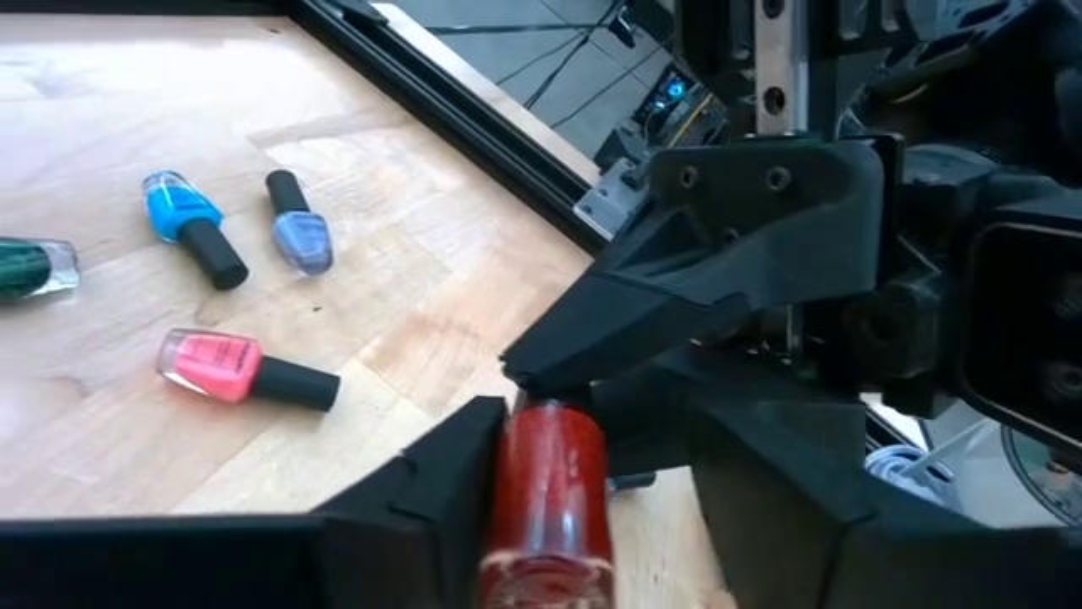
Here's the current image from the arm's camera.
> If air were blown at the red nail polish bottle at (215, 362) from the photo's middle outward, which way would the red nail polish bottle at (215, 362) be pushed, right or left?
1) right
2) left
2
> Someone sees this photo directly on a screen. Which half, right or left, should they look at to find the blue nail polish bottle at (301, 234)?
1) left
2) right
1
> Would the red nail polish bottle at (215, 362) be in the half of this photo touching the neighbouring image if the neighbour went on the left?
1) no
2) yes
2
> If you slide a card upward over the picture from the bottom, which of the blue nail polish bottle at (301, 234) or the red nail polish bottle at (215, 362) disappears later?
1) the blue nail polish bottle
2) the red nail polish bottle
1
